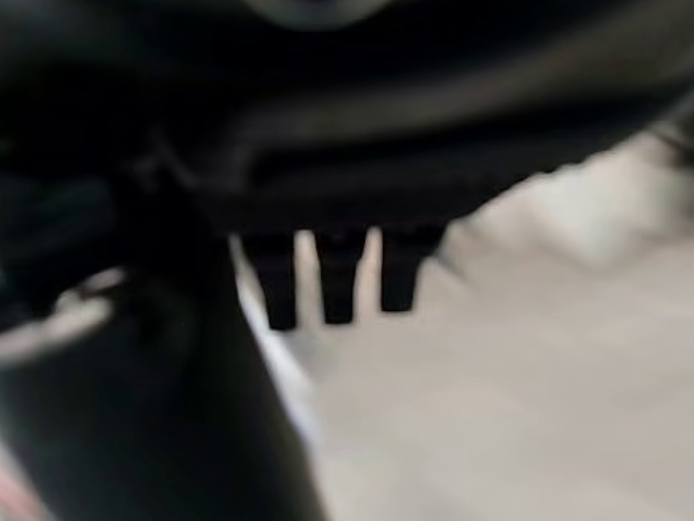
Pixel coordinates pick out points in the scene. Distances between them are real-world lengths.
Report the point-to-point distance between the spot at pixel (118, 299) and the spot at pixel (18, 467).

Looks like 1.3 inches.

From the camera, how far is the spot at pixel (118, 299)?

It's roughly 2.5 inches from the lens.

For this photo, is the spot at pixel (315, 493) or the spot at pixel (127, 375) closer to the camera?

That's the spot at pixel (127, 375).

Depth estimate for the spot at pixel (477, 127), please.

Around 2.3 inches.

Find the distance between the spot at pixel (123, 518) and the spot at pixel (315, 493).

Just about 1.4 inches.

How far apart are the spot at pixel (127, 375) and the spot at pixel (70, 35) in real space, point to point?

1.6 inches or so.

